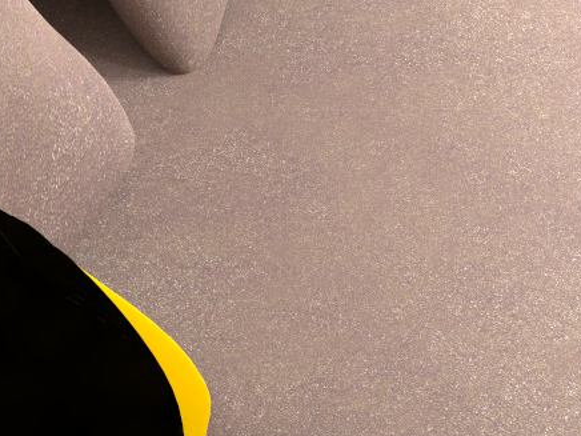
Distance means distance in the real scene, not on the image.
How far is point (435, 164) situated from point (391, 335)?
0.22m

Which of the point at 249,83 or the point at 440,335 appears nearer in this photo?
the point at 440,335

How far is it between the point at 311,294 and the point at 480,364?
0.56ft

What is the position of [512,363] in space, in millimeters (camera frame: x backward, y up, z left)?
(-1114, -136, -207)

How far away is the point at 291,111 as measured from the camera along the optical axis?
1.28m

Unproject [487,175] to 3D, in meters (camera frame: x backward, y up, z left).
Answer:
(-1.25, 0.04, -0.20)

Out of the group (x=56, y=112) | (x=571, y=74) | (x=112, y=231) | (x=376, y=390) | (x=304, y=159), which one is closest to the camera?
(x=56, y=112)

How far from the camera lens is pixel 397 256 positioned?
1171mm

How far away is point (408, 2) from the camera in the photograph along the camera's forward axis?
4.65 feet

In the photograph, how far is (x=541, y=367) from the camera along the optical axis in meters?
1.12

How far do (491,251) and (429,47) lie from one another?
29 centimetres

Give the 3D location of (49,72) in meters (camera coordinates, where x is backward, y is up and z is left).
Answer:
(-1.01, 0.12, 0.21)

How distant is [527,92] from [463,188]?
0.17m

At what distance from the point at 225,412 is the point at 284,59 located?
0.45 meters

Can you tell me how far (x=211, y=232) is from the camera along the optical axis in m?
1.17

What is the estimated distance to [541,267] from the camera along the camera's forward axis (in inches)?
46.5

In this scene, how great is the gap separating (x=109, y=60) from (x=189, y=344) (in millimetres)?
388

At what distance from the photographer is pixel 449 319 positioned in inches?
44.6

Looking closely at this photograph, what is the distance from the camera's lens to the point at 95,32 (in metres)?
1.35

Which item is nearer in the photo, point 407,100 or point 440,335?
point 440,335

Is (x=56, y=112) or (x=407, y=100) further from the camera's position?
(x=407, y=100)

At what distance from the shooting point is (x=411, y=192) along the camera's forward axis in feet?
4.00

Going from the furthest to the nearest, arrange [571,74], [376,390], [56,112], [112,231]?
[571,74] → [112,231] → [376,390] → [56,112]
